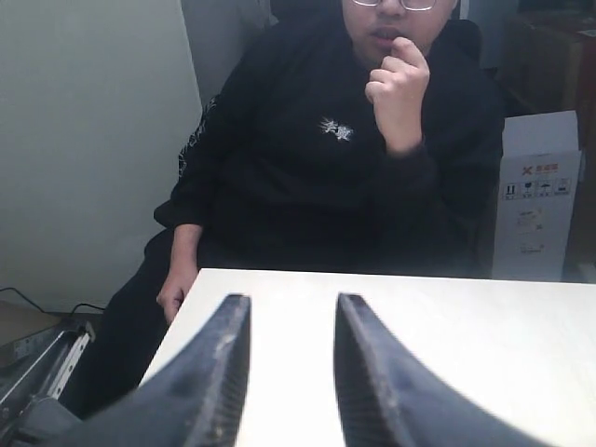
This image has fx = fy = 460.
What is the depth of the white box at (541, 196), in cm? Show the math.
True span ≈ 21.7 cm
Edges: (499, 192), (573, 199)
Span in pixels = √((573 - 499)² + (199 - 192)²) = 74 px
Depth = focal length × true span / span in pixels = 460 × 21.7 / 74 = 134.9 cm
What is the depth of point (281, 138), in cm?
82.6
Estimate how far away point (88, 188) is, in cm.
132.7
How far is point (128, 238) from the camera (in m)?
1.397
